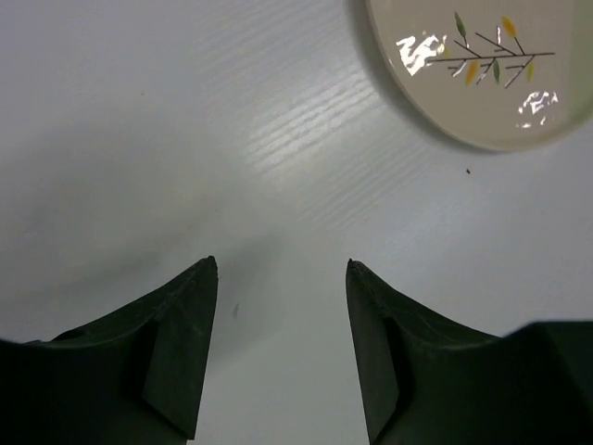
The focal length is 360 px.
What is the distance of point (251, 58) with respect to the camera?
197mm

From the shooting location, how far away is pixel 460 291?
259mm

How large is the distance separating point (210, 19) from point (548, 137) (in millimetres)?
234

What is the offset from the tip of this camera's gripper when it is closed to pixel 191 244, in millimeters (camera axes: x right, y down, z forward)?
(-55, -6, 56)

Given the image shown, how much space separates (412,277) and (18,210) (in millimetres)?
232

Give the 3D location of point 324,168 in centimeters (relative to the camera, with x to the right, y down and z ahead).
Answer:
(1.5, -3.3, 21.8)

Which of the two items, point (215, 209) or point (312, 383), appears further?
point (312, 383)

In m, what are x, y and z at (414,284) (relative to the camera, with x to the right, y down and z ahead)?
(0.078, 0.042, 0.248)

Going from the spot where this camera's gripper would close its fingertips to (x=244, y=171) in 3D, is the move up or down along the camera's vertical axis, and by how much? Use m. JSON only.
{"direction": "up", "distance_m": 0.048}

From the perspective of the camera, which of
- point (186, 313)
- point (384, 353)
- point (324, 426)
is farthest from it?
point (324, 426)

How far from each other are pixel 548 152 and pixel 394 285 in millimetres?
149

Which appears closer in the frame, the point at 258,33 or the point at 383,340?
the point at 383,340

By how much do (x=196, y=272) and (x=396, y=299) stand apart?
67mm

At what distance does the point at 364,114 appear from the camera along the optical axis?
0.219 m

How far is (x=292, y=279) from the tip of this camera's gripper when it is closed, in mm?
77

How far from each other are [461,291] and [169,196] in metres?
0.208

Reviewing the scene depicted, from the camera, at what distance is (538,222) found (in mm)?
267

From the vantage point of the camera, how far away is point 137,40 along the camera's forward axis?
18.2 cm

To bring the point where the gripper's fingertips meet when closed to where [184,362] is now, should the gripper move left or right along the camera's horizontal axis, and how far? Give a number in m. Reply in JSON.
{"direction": "left", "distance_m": 0.026}

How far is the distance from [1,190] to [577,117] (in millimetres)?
360

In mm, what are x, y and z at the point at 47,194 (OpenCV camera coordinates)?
(-128, -15, 182)

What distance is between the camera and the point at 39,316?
0.625 feet

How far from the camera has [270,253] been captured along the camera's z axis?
0.715ft

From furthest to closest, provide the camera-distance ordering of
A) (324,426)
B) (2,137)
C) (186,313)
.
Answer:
(324,426) → (2,137) → (186,313)

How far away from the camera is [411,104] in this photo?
8.93 inches

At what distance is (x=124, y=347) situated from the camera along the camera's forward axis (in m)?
0.068
